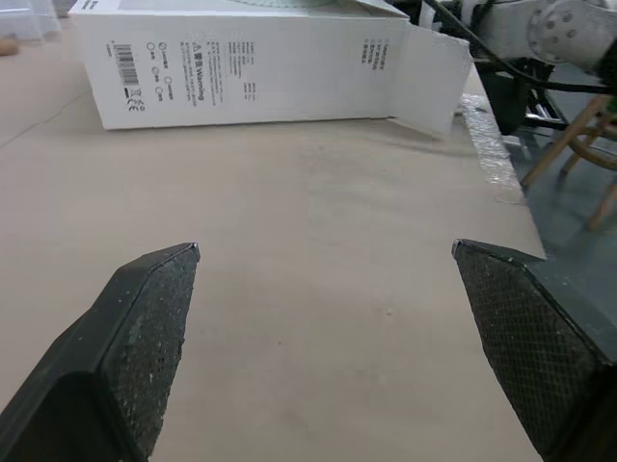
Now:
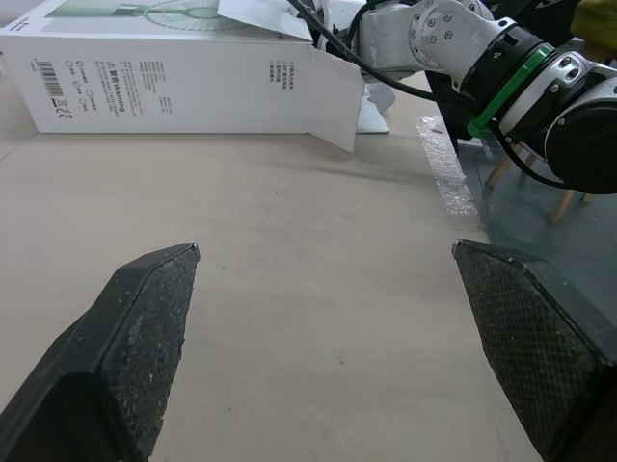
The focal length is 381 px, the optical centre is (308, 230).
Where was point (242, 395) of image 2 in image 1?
[263, 335]
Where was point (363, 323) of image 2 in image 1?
[387, 283]
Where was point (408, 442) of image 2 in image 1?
[424, 394]
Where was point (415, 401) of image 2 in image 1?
[434, 358]
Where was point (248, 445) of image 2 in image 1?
[266, 380]
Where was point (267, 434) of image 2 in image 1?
[285, 372]
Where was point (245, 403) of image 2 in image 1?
[265, 343]
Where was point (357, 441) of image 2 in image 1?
[373, 388]
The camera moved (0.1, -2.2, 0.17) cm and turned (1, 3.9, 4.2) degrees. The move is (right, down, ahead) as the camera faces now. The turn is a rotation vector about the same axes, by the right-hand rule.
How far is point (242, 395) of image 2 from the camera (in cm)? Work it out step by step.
Same point in image 1: (263, 335)
Lens distortion: small
Corrected for the turn = (263, 335) rotated by (-1, -3.9, -4.2) degrees = (244, 347)
Parallax in y = 347 − 395 = -48 px
Pixels from centre = 347 − 230 = 117 px
Depth = (focal length × move down − pixels from centre × move ahead) ÷ parallax = (381 × (-2.2) − 117 × 0.17) ÷ (-48) = (-838.2 − 19.89) ÷ (-48) = -858.09 ÷ (-48) = 17.9 cm
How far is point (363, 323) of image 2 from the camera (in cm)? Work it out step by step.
Same point in image 1: (387, 283)
Lens distortion: small
Corrected for the turn = (387, 283) rotated by (-1, -3.9, -4.2) degrees = (364, 284)
Parallax in y = 284 − 323 = -39 px
Pixels from centre = 284 − 230 = 54 px
Depth = (focal length × move down − pixels from centre × move ahead) ÷ parallax = (381 × (-2.2) − 54 × 0.17) ÷ (-39) = (-838.2 − 9.18) ÷ (-39) = -847.38 ÷ (-39) = 21.7 cm
